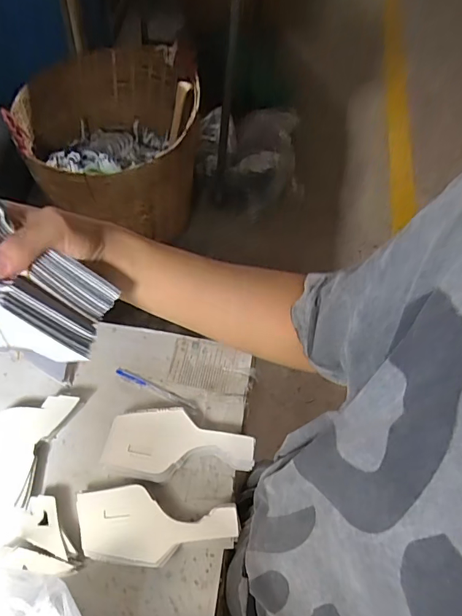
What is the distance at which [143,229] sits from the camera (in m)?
1.916

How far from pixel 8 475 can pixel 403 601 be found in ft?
1.690

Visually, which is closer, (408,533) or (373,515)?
(408,533)

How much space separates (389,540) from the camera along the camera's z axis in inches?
9.53

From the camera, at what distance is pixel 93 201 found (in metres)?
1.686

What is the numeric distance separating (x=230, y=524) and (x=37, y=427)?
306 mm

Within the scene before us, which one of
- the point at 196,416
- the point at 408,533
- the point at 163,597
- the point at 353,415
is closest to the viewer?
the point at 408,533

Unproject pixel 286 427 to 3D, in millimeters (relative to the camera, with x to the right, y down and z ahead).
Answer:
(200, 465, 1573)

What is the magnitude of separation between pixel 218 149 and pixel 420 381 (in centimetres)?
207.9

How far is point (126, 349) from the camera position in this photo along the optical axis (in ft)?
2.321

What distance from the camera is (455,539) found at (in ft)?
0.677

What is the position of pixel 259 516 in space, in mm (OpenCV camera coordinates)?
(32, 230, 433)

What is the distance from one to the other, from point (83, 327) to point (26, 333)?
0.152ft

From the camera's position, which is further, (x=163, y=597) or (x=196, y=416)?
(x=196, y=416)

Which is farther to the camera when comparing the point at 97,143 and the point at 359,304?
the point at 97,143

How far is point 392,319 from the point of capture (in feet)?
1.106

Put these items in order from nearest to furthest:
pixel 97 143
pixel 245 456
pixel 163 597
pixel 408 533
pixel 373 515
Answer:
pixel 408 533 < pixel 373 515 < pixel 163 597 < pixel 245 456 < pixel 97 143

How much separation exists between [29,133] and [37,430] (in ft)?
5.048

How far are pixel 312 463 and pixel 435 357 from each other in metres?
0.117

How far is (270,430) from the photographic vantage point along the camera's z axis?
1562mm

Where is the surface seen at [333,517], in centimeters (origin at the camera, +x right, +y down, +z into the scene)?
(7.7, 15.8, 29.9)

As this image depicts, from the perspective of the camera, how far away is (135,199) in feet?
5.693

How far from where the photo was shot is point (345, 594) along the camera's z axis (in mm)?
265
